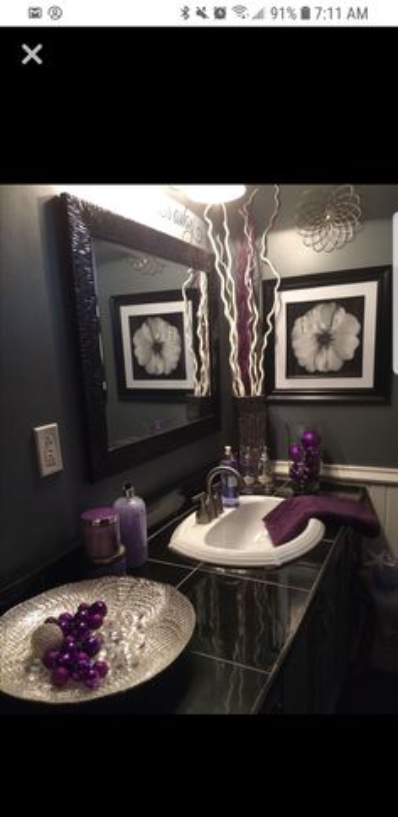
Quick check: width of the purple glass bottle @ (132, 526)?
[1] 11.9 cm
[2] 6.3 cm
2

What does the purple glass bottle @ (132, 526) measure lengthwise?
[1] 20.9 cm
[2] 10.9 cm
1

I'm wondering how far the purple hand towel @ (317, 509) is from the mirror @ (142, 336).
[1] 37.0 cm
[2] 72.7 cm
[3] 142.9 cm
[4] 18.8 cm
2

